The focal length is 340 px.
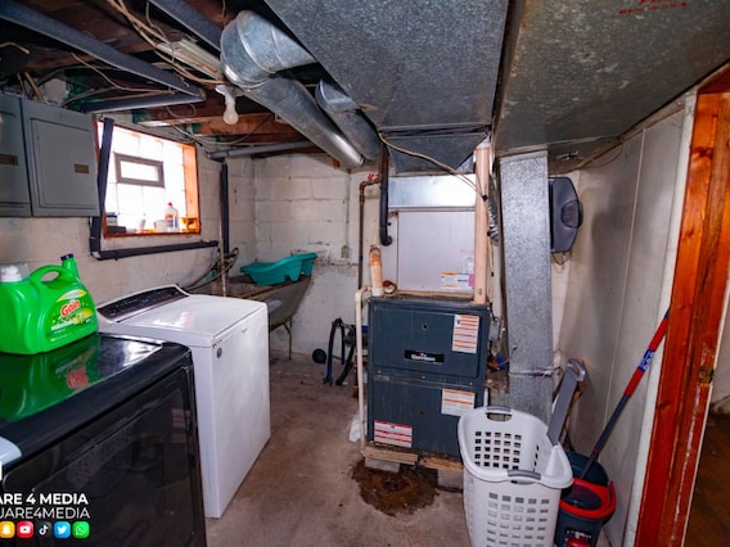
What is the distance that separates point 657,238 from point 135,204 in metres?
3.09

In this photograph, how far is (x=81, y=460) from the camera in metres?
0.91

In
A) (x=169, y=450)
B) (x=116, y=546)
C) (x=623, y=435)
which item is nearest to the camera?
(x=116, y=546)

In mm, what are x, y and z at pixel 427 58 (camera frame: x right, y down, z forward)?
(180, -621, 986)

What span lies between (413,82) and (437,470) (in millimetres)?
2115

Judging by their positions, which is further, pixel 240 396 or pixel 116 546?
pixel 240 396

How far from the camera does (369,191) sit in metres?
3.32

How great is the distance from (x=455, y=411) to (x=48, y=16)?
260 centimetres

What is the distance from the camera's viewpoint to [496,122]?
1476 millimetres

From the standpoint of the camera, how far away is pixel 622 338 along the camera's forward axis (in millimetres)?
1681

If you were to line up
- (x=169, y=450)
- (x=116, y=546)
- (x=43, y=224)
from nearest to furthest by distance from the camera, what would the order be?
1. (x=116, y=546)
2. (x=169, y=450)
3. (x=43, y=224)

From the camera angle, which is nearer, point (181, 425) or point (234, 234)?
point (181, 425)

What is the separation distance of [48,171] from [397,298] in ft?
6.48

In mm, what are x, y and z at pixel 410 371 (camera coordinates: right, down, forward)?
(273, 587, 2043)

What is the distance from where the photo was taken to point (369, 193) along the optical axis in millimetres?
3320

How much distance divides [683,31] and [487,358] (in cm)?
173

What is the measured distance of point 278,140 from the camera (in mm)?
3049

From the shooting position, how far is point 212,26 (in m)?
1.28

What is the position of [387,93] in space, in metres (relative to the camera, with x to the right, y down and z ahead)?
(0.08, -0.65, 1.23)

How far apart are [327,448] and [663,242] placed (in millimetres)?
2169

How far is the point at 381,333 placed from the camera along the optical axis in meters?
2.05

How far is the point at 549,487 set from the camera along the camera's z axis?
1364mm

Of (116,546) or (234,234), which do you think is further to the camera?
(234,234)
